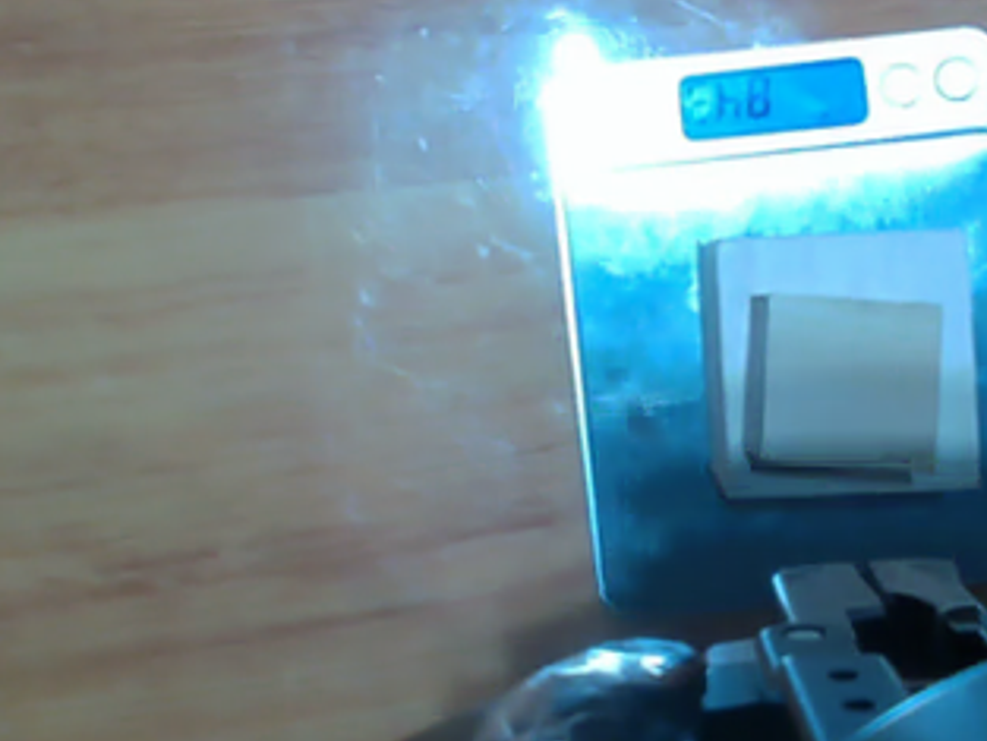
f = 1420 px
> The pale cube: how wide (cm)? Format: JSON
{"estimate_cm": 3.3}
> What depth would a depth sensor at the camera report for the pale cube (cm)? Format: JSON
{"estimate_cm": 24.5}
